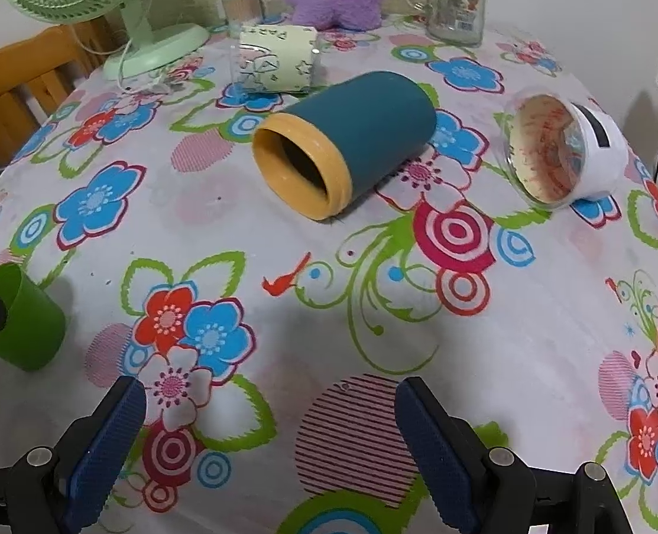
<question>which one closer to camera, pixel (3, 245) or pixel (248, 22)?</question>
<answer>The nearer one is pixel (3, 245).</answer>
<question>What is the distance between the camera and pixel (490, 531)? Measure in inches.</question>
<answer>It's 2.0 inches away.</answer>
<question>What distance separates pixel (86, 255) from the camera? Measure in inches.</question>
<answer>Approximately 8.0 inches.</answer>
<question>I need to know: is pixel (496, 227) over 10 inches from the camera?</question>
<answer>no</answer>
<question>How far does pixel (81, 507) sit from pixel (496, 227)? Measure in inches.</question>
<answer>They're about 8.8 inches apart.</answer>
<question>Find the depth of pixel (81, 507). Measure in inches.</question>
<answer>The depth is 2.0 inches.</answer>
